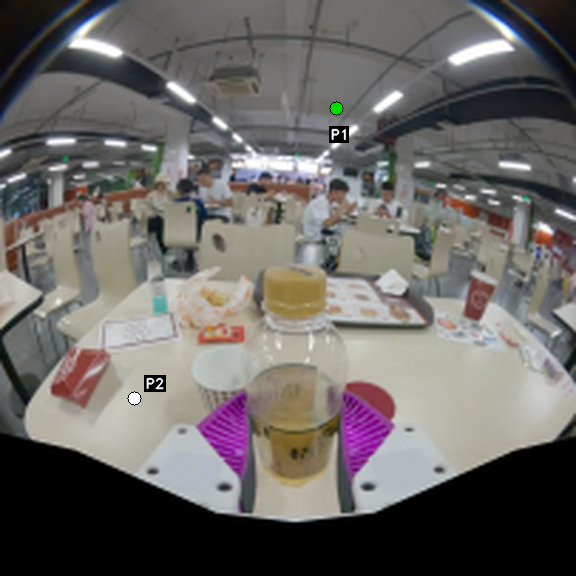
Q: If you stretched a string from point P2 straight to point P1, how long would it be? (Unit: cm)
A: distance from point P2 to point P1 is roughly 653.5 cm
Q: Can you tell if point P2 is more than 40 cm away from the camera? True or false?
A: false
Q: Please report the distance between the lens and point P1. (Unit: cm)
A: Point P1 has a depth from the camera of 478.2 cm.
